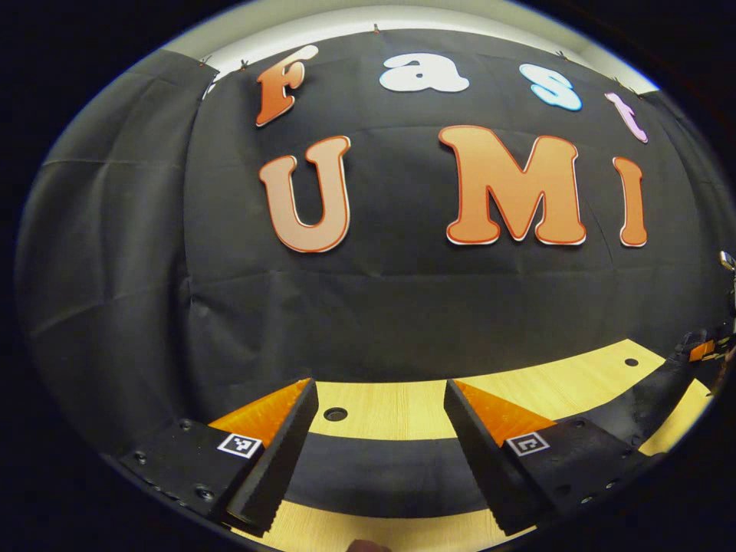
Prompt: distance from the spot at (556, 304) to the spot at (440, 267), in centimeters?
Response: Estimated: 36.4 cm.

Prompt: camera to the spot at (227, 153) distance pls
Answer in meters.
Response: Around 0.652 m.

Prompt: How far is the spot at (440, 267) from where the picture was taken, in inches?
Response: Estimated at 23.1 in.

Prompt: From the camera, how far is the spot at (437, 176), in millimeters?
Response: I'd estimate 547 mm.

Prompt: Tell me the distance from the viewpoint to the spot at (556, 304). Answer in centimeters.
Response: I'd estimate 52.7 cm.

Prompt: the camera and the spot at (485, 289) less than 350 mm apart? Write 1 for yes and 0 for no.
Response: 0

